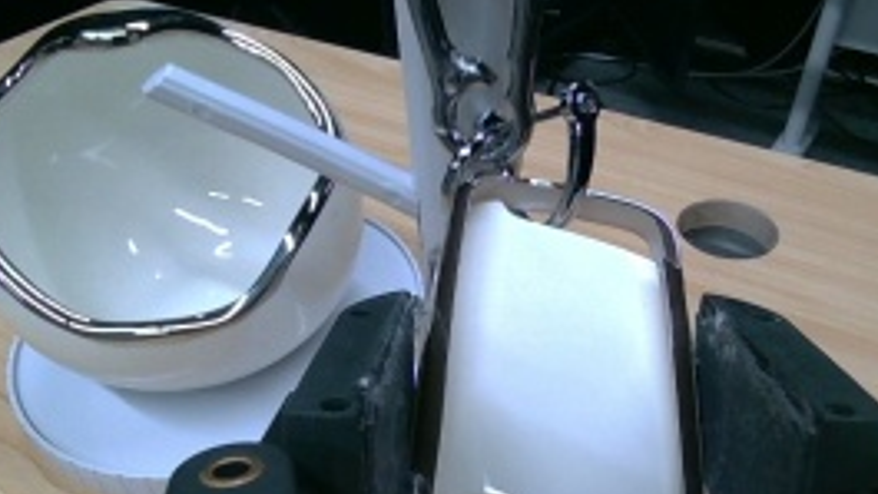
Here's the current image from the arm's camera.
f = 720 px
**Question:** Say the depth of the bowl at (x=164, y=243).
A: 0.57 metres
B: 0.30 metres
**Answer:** B

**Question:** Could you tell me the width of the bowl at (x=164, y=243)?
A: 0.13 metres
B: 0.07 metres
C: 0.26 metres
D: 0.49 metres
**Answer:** A

